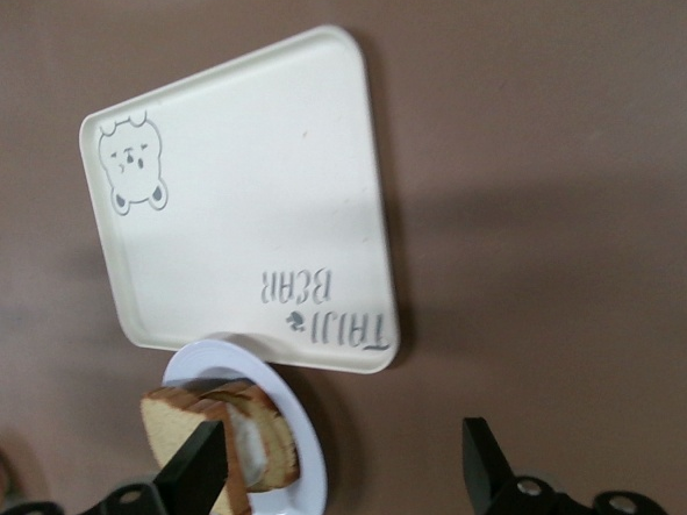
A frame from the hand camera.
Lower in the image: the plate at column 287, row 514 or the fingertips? the plate at column 287, row 514
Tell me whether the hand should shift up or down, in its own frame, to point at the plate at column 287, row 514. down
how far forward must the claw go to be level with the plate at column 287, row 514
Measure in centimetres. 24.2
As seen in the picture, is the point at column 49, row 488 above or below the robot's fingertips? below
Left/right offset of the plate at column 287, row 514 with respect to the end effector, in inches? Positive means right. -2.8
